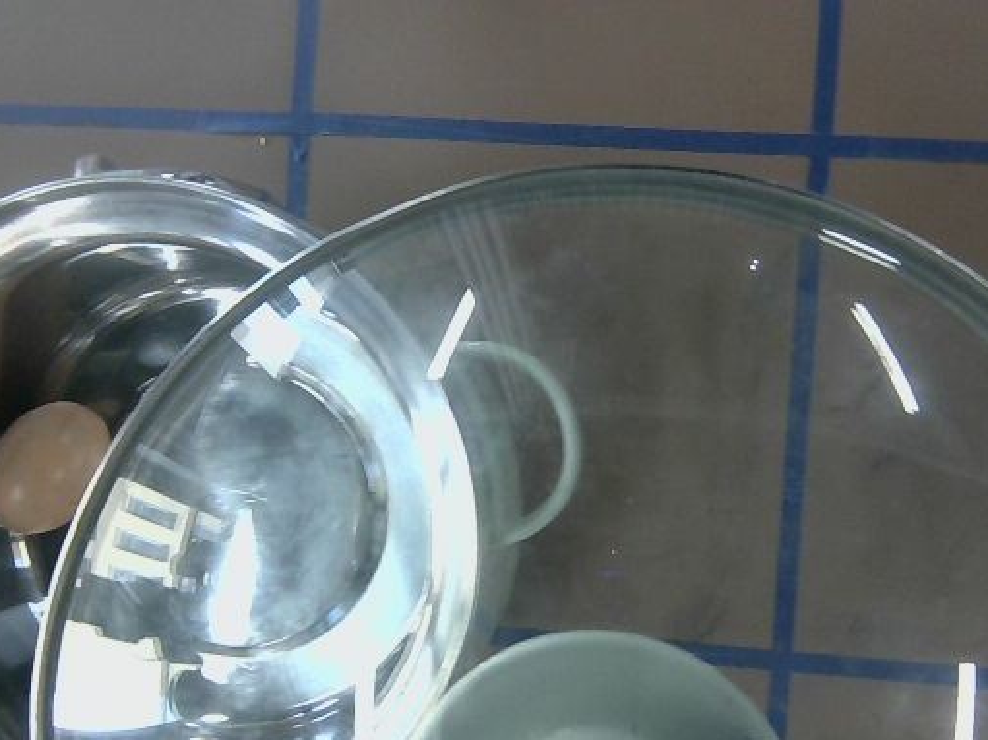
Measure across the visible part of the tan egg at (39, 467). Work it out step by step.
Actual span ~ 5.7 cm
Opposite edges: (8, 528), (73, 403)
Apparent span = sqrt((73 - 8)**2 + (528 - 403)**2) = 141 px
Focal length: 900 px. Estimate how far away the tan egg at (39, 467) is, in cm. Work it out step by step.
Depth = focal length * actual span / apparent span = 900 * 5.7 / 141 = 36.4 cm
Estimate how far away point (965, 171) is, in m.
0.401
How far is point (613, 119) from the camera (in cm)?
41.2
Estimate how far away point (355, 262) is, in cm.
21.5
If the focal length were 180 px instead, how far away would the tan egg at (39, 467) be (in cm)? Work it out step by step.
Depth = focal length * actual span / apparent span = 180 * 5.7 / 141 = 7.3 cm
